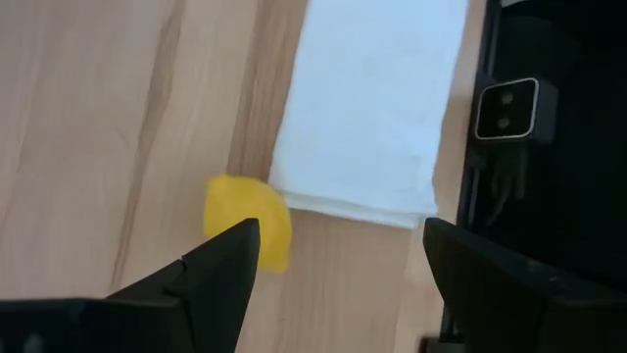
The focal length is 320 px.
The depth of the spot at pixel <407, 261> is 236 mm.
The white sheet at <367, 108> sits 215 mm from the camera.
The spot at pixel <217, 89> lies at roughly 182 mm from the camera.
